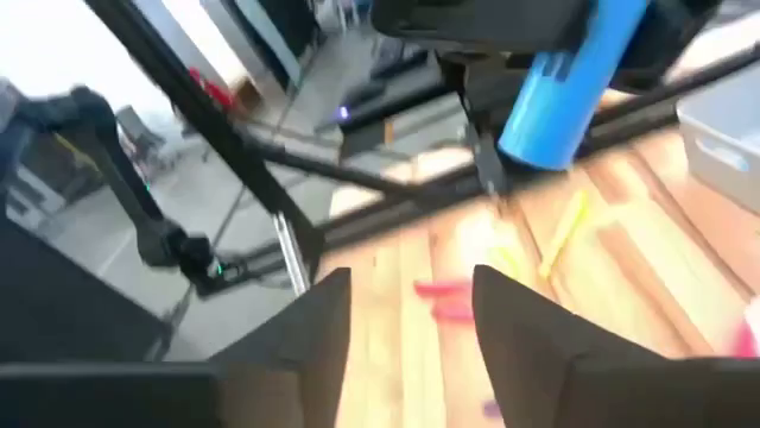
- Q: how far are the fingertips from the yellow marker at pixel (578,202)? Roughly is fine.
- Approx. 0.45 m.
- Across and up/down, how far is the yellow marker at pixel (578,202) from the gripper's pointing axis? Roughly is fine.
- Right by 0.24 m, down by 0.10 m.
